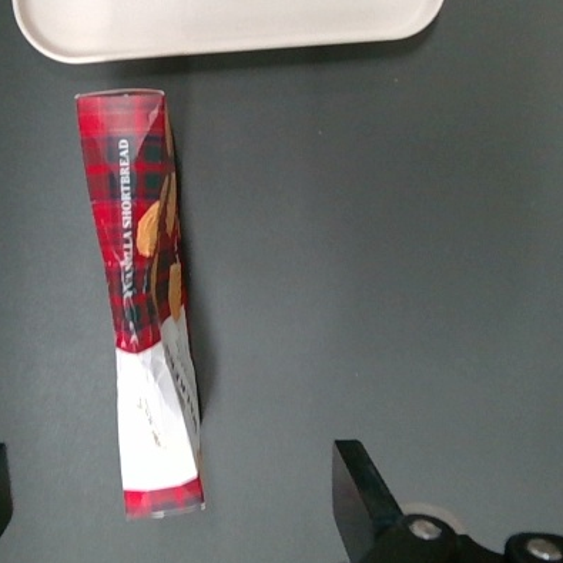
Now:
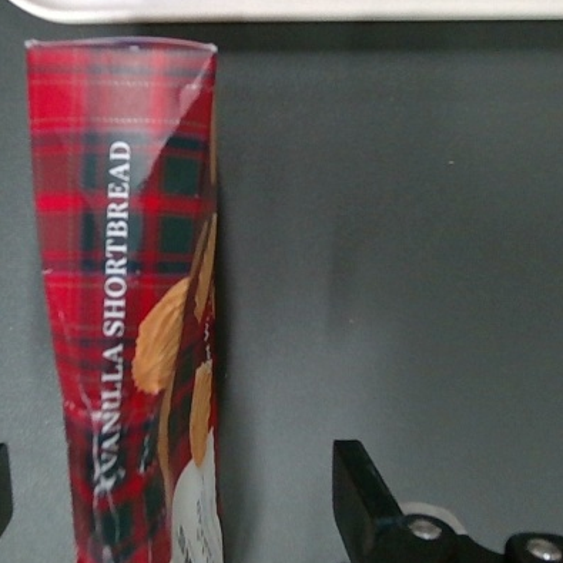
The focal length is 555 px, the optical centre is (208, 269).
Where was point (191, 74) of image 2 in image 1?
[153, 106]
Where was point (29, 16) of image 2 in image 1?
[53, 61]
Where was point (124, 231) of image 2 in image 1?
[127, 180]
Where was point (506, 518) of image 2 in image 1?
[373, 353]
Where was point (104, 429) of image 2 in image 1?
[125, 271]
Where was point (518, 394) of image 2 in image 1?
[374, 275]
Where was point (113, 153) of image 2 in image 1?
[119, 145]
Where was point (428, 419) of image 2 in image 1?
[319, 294]
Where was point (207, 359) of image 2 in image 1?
[176, 262]
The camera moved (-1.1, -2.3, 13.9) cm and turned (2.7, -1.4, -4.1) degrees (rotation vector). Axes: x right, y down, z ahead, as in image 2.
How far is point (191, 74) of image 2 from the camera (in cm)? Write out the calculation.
Match in image 1: (153, 106)
Lens distortion: small
Corrected for the turn = (153, 106) rotated by (-2.7, 1.4, 4.1) degrees = (178, 131)
Disparity in y = 131 − 74 = 57 px
Pixels from centre = 131 − 269 = -138 px
Depth = (focal length × move down − pixels from centre × move ahead) / disparity = (555 × (-2.3) − (-138) × 13.9) / 57 = (-1276.5 − (-1918.2)) / 57 = 641.7 / 57 = 11.3 cm
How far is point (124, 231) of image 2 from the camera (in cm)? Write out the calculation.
Match in image 1: (127, 180)
Lens distortion: small
Corrected for the turn = (127, 180) rotated by (-2.7, 1.4, 4.1) degrees = (147, 202)
Disparity in y = 202 − 231 = -29 px
Pixels from centre = 202 − 269 = -67 px
Depth = (focal length × move down − pixels from centre × move ahead) / disparity = (555 × (-2.3) − (-67) × 13.9) / (-29) = (-1276.5 − (-931.3)) / (-29) = -345.2 / (-29) = 11.9 cm
